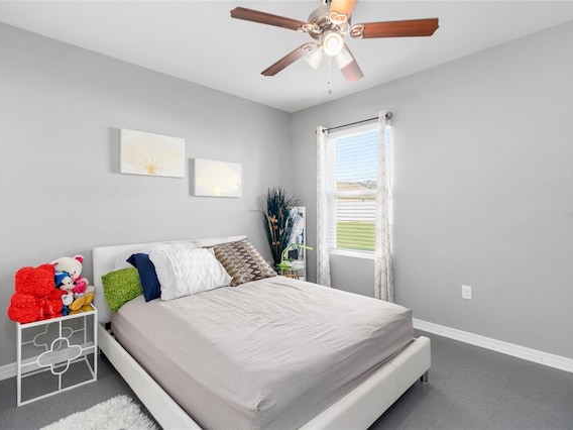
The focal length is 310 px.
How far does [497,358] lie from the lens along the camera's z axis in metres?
2.70

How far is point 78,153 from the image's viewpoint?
2.66 meters

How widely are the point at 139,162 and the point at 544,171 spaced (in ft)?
11.7

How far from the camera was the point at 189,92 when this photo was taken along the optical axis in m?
3.43

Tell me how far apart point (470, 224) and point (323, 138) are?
2.01 meters

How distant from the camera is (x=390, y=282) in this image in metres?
3.46

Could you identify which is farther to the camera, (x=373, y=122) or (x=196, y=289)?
(x=373, y=122)

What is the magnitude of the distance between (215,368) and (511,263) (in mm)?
2670

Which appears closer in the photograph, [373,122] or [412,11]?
[412,11]

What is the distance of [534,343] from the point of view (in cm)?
268

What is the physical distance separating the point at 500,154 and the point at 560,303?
1297mm

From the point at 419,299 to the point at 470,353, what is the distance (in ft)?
2.27

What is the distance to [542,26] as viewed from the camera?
2564 millimetres

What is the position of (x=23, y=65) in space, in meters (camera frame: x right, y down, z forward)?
(-2.09, -1.19, 2.42)

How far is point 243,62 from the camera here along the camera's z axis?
9.87ft

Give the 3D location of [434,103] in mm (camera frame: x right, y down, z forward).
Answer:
(1500, -1134, 3228)

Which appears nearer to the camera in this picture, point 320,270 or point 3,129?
point 3,129

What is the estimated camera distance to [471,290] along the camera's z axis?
301 cm

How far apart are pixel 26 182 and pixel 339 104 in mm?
3385

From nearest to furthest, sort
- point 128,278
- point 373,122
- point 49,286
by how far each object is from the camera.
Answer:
point 49,286, point 128,278, point 373,122

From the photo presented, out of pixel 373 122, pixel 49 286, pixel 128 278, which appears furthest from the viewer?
pixel 373 122

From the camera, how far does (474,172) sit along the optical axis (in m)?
2.98

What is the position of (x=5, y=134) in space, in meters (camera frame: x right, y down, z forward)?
(-2.16, -0.62, 2.33)
